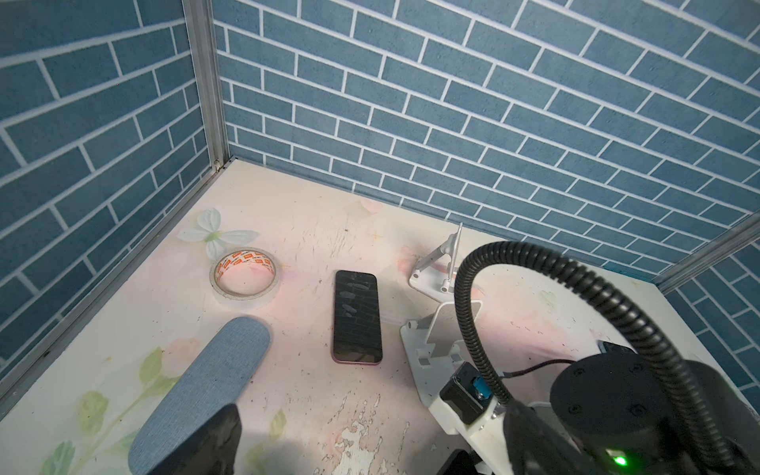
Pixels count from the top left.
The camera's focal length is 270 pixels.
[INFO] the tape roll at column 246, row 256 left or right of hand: left
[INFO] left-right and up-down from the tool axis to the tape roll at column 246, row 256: left by 19 cm / down by 10 cm
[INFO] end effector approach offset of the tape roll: 32 cm
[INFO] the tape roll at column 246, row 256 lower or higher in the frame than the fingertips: higher
